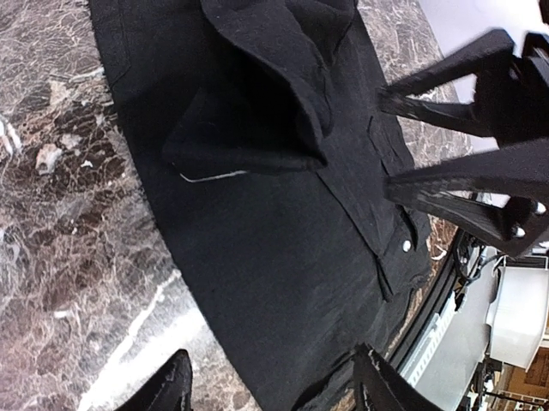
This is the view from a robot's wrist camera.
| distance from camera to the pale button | 11.3 inches. |
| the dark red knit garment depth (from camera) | Not in the image. |
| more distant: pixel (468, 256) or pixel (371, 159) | Pixel (468, 256). |
